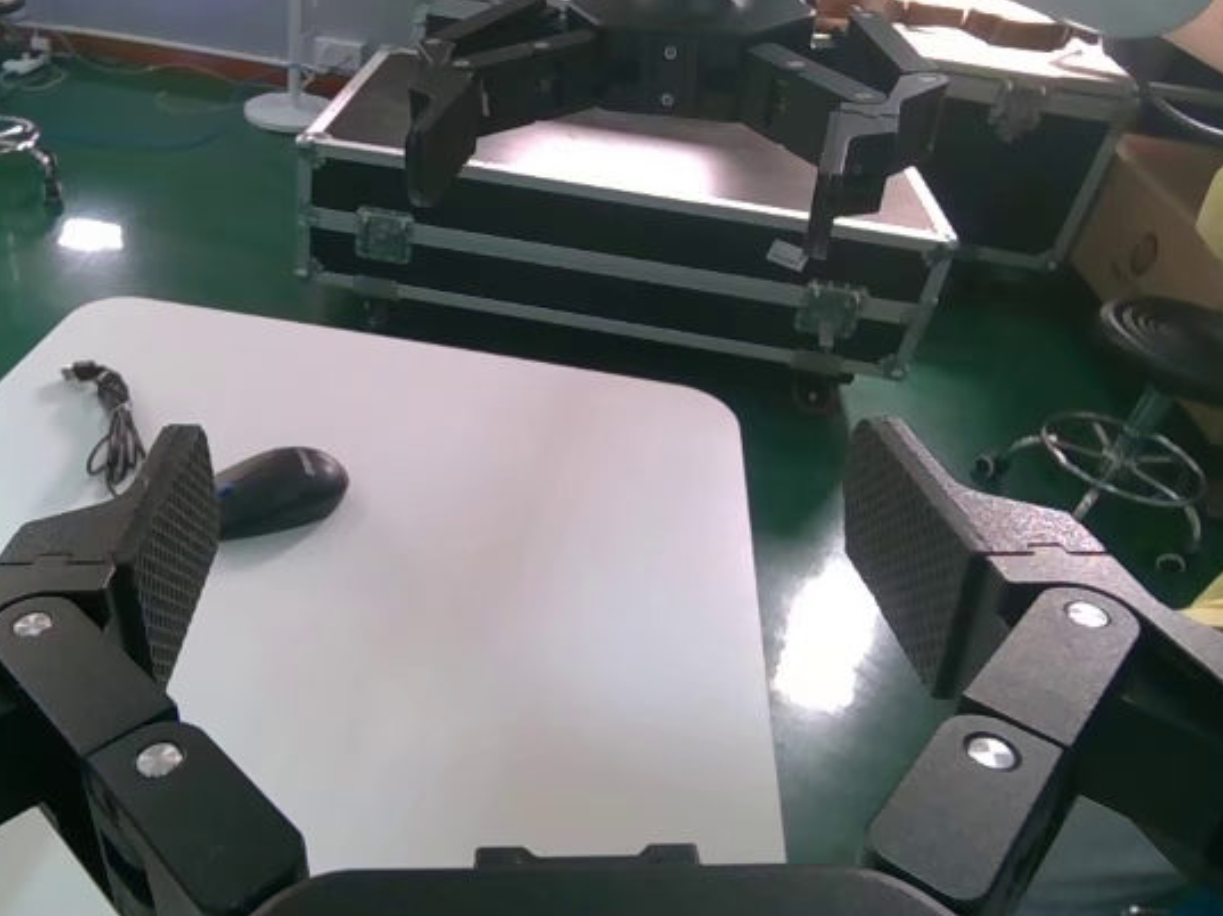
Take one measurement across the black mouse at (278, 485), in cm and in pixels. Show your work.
True span ≈ 5.2 cm
Opposite edges: (271, 453), (288, 526)
Apparent span = sqrt((288 - 271)^2 + (526 - 453)^2) = 75 px
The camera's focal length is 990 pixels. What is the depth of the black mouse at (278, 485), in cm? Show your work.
Depth = focal length * true span / apparent span = 990 * 5.2 / 75 = 68.6 cm
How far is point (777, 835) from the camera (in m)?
0.510
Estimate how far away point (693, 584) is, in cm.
66.1
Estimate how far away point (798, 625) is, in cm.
166.5
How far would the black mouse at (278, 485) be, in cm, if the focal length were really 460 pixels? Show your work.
Depth = focal length * true span / apparent span = 460 * 5.2 / 75 = 31.9 cm
